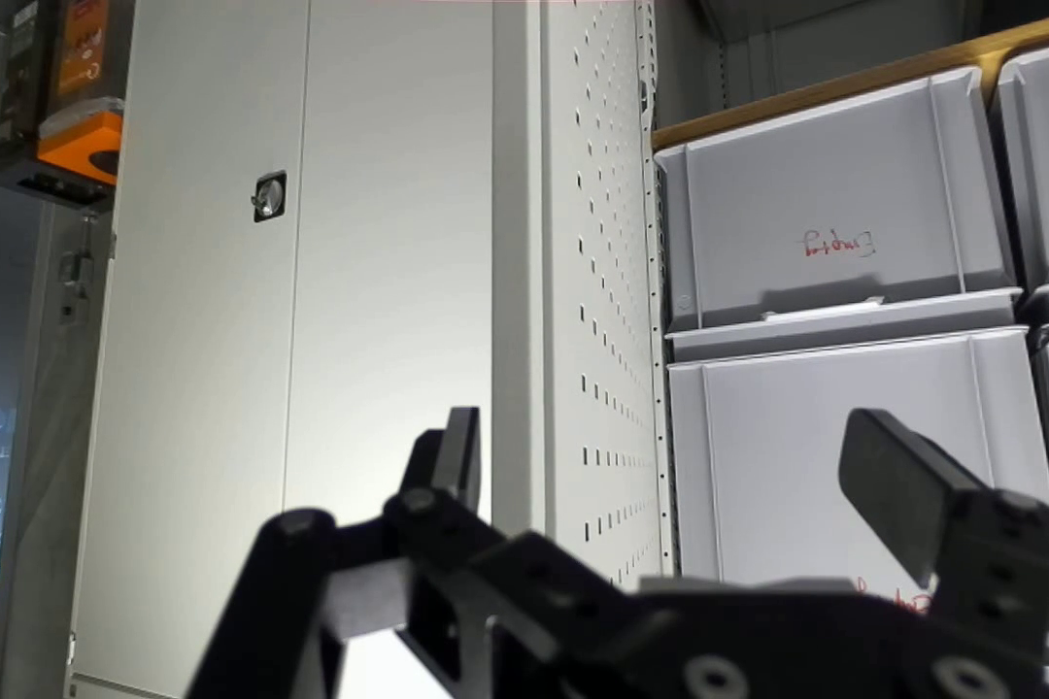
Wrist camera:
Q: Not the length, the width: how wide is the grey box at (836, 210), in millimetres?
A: Around 253 millimetres across.
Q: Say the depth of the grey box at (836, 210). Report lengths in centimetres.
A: Its depth is about 81.6 centimetres.
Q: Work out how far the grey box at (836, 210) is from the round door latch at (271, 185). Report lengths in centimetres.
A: Around 102.9 centimetres, point to point.
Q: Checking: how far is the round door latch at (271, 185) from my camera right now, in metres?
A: I'd estimate 1.316 metres.
